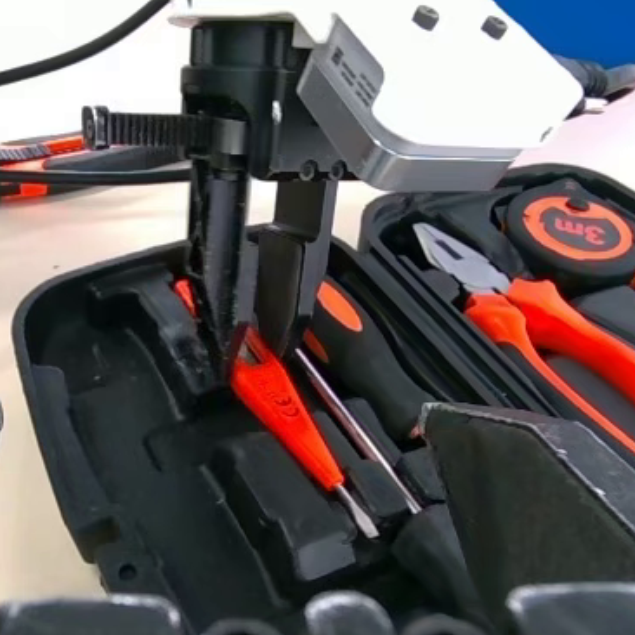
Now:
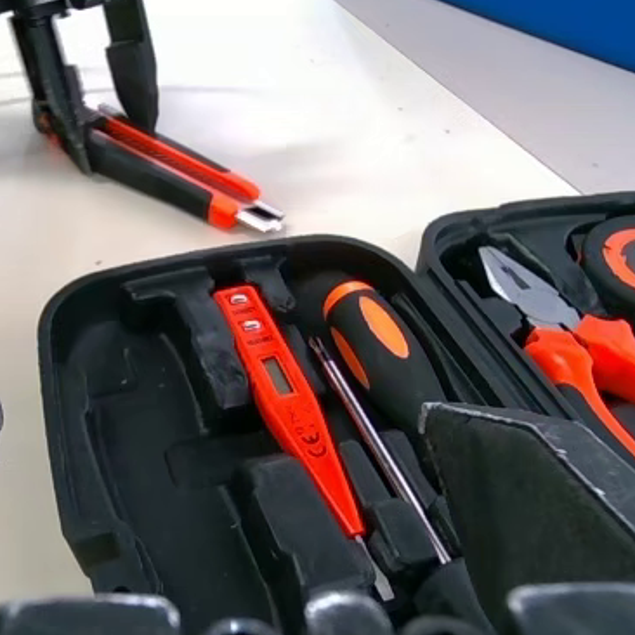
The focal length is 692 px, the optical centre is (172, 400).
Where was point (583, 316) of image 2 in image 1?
[513, 280]
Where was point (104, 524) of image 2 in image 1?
[102, 510]
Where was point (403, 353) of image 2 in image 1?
[357, 327]
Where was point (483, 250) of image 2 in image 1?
[417, 227]
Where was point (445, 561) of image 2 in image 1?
[416, 511]
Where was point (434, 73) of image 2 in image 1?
hidden
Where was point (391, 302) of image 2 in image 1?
[340, 281]
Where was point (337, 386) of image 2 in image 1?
[299, 362]
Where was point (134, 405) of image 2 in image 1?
[110, 398]
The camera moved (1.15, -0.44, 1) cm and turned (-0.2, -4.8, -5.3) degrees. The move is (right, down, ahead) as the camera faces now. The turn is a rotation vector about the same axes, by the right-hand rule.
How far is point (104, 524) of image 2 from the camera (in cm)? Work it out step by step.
Match in image 1: (102, 510)
Lens distortion: small
Without the rotation = (102, 510) rotated by (0.2, 4.8, 5.3) degrees = (150, 503)
Shift in x = 150 − 104 = 46 px
Pixels from centre = 150 − 172 = -22 px
Depth = (focal length × move right − pixels from centre × move ahead) ÷ shift = (692 × 1.15 − (-22) × 1) ÷ 46 = (795.8 − (-22)) ÷ 46 = 817.8 ÷ 46 = 17.8 cm
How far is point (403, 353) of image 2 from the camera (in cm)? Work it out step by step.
Match in image 1: (357, 327)
Lens distortion: small
Without the rotation = (357, 327) rotated by (0.2, 4.8, 5.3) degrees = (427, 343)
Shift in x = 427 − 403 = 24 px
Pixels from centre = 427 − 172 = 255 px
Depth = (focal length × move right − pixels from centre × move ahead) ÷ shift = (692 × 1.15 − 255 × 1) ÷ 24 = (795.8 − 255) ÷ 24 = 540.8 ÷ 24 = 22.5 cm
